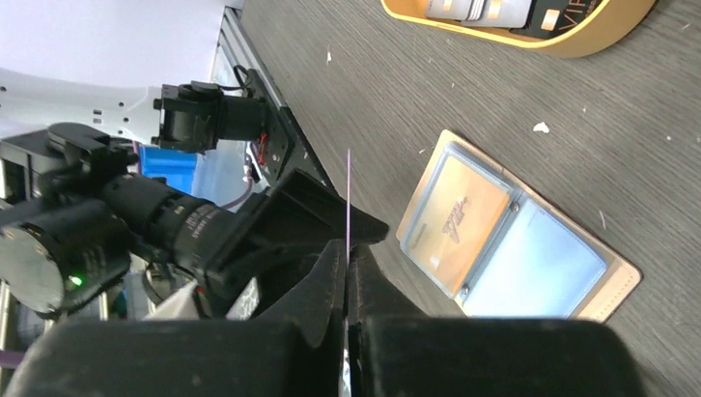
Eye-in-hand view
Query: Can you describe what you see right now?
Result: I see a black gripper in front of me, another robot arm on the left, and a grey wood-grain surface with a tan holder containing an orange and a pale blue panel, plus part of a yellow container at the top.
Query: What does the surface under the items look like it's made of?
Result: Grey wood or wood-look laminate
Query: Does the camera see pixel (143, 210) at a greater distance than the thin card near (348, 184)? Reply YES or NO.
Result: NO
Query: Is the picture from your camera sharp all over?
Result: No, the nearest parts are blurry
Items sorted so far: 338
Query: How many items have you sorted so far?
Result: 338 items
